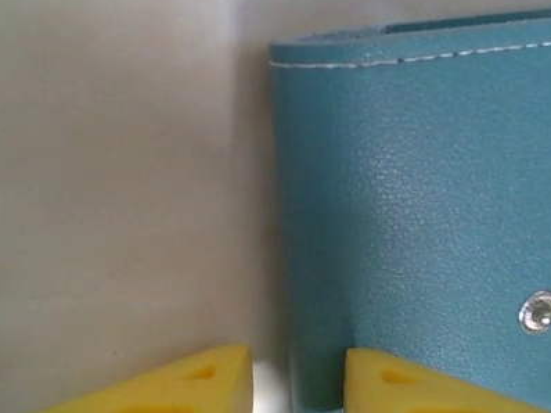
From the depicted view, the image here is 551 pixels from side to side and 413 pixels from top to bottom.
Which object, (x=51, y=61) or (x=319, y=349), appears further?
(x=319, y=349)

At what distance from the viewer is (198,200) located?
0.282ft

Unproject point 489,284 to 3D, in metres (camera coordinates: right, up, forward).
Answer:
(0.038, -0.014, 0.095)

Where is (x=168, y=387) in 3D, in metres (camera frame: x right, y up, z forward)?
(-0.015, -0.025, 0.076)

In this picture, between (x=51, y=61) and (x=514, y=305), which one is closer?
(x=51, y=61)

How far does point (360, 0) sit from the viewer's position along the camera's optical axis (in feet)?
0.289

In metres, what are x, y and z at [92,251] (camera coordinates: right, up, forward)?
(-0.027, -0.006, 0.081)

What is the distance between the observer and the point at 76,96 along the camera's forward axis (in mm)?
73

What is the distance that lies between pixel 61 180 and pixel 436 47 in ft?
0.182

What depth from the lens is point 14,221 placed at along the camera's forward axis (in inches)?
2.92

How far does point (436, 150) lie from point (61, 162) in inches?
2.12

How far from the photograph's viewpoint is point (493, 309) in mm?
98

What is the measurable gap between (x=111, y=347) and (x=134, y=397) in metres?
0.015

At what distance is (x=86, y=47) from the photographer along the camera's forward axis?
2.81 inches

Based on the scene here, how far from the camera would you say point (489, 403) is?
0.071 meters

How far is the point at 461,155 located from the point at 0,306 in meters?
0.070

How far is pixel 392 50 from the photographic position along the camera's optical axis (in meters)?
0.074

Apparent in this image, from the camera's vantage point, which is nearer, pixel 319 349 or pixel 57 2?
pixel 57 2

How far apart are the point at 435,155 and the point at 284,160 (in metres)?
0.023

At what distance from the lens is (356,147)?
7.7cm
